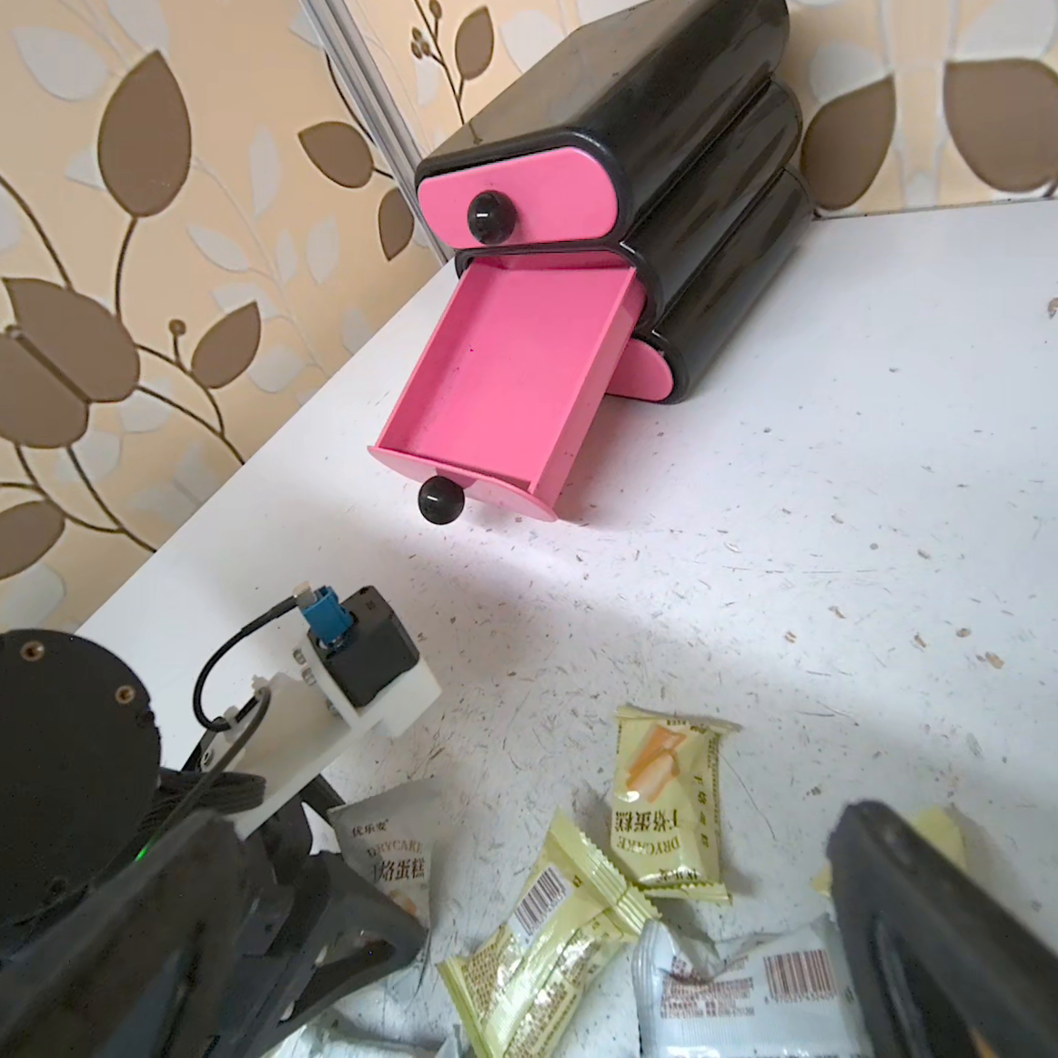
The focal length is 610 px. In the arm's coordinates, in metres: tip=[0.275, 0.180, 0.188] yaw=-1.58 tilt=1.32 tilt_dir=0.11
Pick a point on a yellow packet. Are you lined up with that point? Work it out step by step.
Yellow packet: pixel (665, 768)
Going straight down, the gripper lands at: (749, 1053)
Error right in the image ~ -0.008 m
Error up in the image ~ 0.084 m
Image right, in the arm's axes = (cos(yaw), sin(yaw)) = (cos(-1.58), sin(-1.58)) = (-0.009, -1.000)
Image up, in the arm's axes = (-sin(yaw), cos(yaw)) = (1.000, -0.009)
Move = error right * image right + error up * image up = -0.008 * (-0.009, -1.000) + 0.084 * (1.000, -0.009) = (0.084, 0.007) m
Target = tip + move = (0.275, 0.180) + (0.084, 0.007) = (0.359, 0.187) m
Distance to move = sqrt(0.084**2 + 0.007**2) = 0.084 m
Lined up (within 0.02 m)? 0.084 >= 0.02, so no
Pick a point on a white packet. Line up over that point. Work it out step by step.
White packet: pixel (756, 1002)
Going straight down, the gripper lands at: (749, 1053)
Error right in the image ~ 0.008 m
Error up in the image ~ 0.009 m
Image right, in the arm's axes = (cos(yaw), sin(yaw)) = (cos(-1.58), sin(-1.58)) = (-0.009, -1.000)
Image up, in the arm's axes = (-sin(yaw), cos(yaw)) = (1.000, -0.009)
Move = error right * image right + error up * image up = 0.008 * (-0.009, -1.000) + 0.009 * (1.000, -0.009) = (0.009, -0.008) m
Target = tip + move = (0.275, 0.180) + (0.009, -0.008) = (0.284, 0.172) m
Distance to move = sqrt(0.009**2 + (-0.008)**2) = 0.012 m
Lined up before moving (within 0.02 m)? 0.012 < 0.02, so yes
